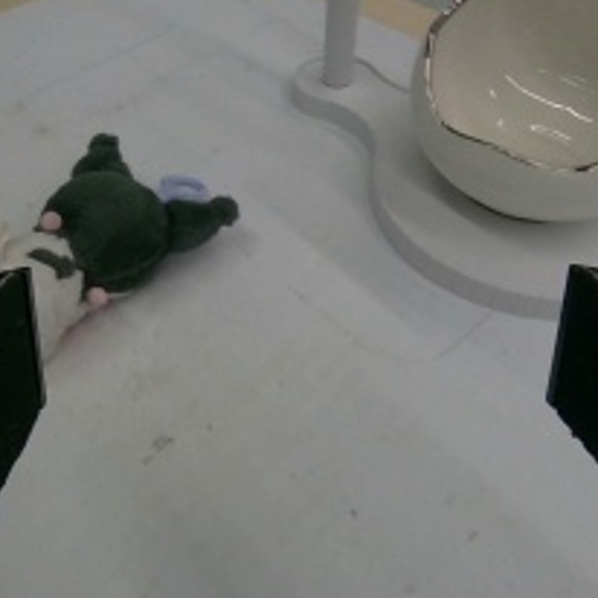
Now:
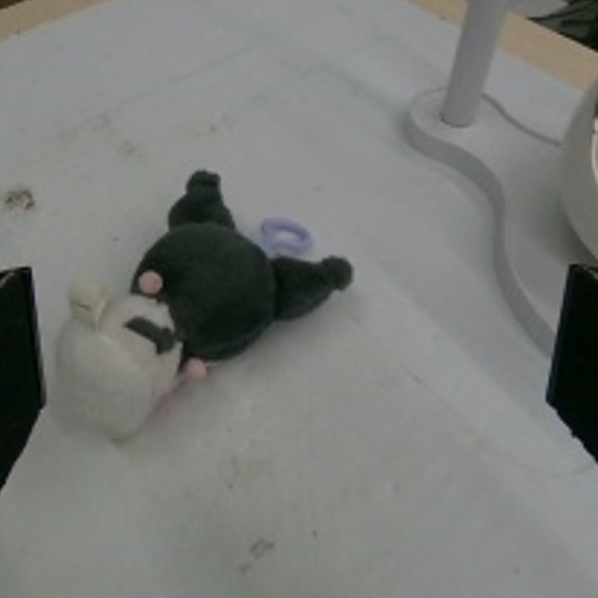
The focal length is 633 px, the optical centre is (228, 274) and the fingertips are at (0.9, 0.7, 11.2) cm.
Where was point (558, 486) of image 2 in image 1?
[420, 369]
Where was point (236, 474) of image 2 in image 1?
[140, 386]
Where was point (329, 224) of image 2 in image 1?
[224, 178]
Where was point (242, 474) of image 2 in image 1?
[145, 386]
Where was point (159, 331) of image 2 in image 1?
[59, 259]
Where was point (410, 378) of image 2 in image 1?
[295, 297]
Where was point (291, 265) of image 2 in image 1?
[183, 205]
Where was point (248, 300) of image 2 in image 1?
[140, 232]
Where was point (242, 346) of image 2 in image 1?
[140, 276]
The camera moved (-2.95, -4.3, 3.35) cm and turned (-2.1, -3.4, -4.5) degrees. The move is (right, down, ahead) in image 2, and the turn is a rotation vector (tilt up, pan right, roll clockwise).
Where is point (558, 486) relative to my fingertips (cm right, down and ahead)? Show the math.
In image 1: (420, 369)
Lens distortion: small
Without the rotation = (420, 369) rotated by (2.1, 3.4, 4.5) degrees = (453, 363)
Shift in y = 363 − 486 = -123 px
Pixels from centre = 363 − 274 = 89 px
Depth = (focal length × move down − pixels from centre × move ahead) / shift = (633 × (-4.3) − 89 × 3.35) / (-123) = (-2721.9 − 298.15) / (-123) = -3020.05 / (-123) = 24.6 cm
Right of the camera = (x − centre x) × depth / focal length = (558 − 228) × 24.6 / 633 = 12.8 cm
Down from the camera = (y − centre y) × depth / focal length = (486 − 274) × 24.6 / 633 = 8.2 cm
Offset = (right, down, depth) − fingertips = (12.8, 8.2, 24.6) − (0.9, 0.7, 11.2) = (11.9, 7.5, 13.4) cm
Would the fingertips close on that exact spot? no
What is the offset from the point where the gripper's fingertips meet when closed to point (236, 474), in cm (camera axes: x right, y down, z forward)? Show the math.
In image 1: (140, 386)
Lens distortion: small
Without the rotation = (140, 386) rotated by (2.1, 3.4, 4.5) degrees = (171, 356)
Shift in y = 356 − 474 = -118 px
Pixels from centre = 356 − 274 = 82 px
Depth = (focal length × move down − pixels from centre × move ahead) / shift = (633 × (-4.3) − 82 × 3.35) / (-118) = (-2721.9 − 274.7) / (-118) = -2996.6 / (-118) = 25.4 cm
Right of the camera = (x − centre x) × depth / focal length = (236 − 228) × 25.4 / 633 = 0.3 cm
Down from the camera = (y − centre y) × depth / focal length = (474 − 274) × 25.4 / 633 = 8.0 cm
Offset = (right, down, depth) − fingertips = (0.3, 8.0, 25.4) − (0.9, 0.7, 11.2) = (-0.6, 7.3, 14.2) cm
Would the fingertips close on that exact spot? no
